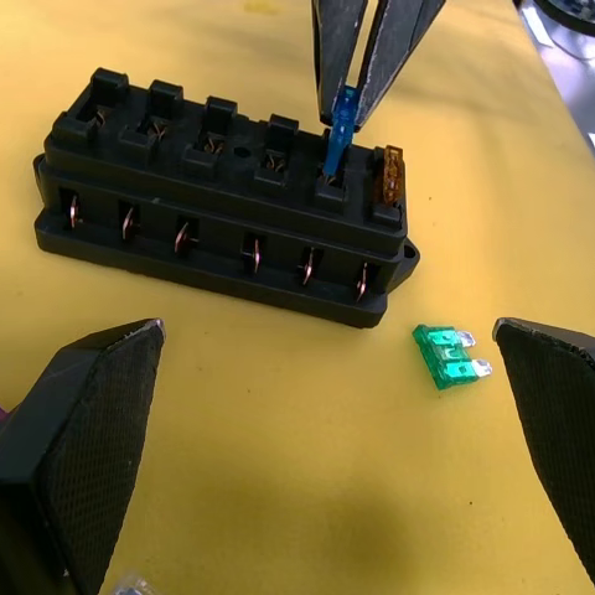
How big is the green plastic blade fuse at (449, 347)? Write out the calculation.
Real size ~ 1.7 cm
Endpoints: (440, 326), (466, 384)
Size in pixels = sqrt((466 - 440)**2 + (384 - 326)**2) = 64 px
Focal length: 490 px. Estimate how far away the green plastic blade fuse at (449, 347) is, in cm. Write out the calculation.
Depth = focal length * real size / size in pixels = 490 * 1.7 / 64 = 13.0 cm
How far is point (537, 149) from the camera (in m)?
0.212
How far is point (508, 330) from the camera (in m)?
0.097
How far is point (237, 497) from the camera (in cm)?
9.7
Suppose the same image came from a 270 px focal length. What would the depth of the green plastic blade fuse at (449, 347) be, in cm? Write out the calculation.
Depth = focal length * real size / size in pixels = 270 * 1.7 / 64 = 7.2 cm
